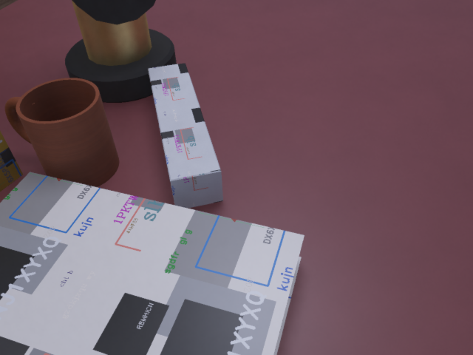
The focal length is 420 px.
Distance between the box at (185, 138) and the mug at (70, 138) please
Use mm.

96

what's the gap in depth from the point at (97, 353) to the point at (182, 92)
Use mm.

182

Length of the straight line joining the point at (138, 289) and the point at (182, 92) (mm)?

223

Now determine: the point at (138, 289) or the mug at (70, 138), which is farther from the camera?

mug at (70, 138)

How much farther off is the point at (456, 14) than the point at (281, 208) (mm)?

268

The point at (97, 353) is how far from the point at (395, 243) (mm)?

234

